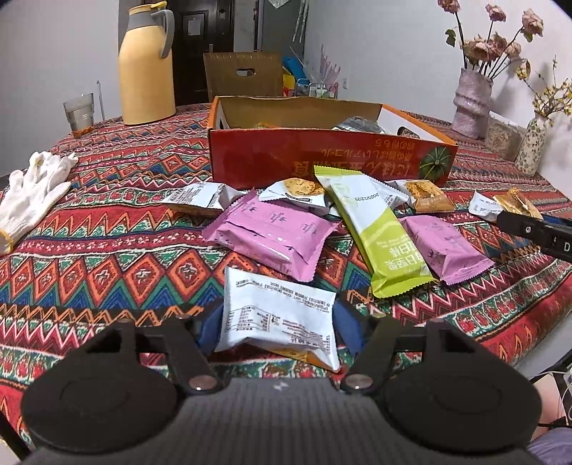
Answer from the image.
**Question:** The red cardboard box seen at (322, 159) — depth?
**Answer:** It's 10.9 inches away.

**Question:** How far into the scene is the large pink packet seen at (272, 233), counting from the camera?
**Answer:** Depth: 7.8 inches.

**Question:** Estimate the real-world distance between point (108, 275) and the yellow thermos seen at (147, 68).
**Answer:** I get 20.8 inches.

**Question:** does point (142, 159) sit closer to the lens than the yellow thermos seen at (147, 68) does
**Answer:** Yes

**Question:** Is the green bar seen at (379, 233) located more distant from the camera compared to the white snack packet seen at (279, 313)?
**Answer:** Yes

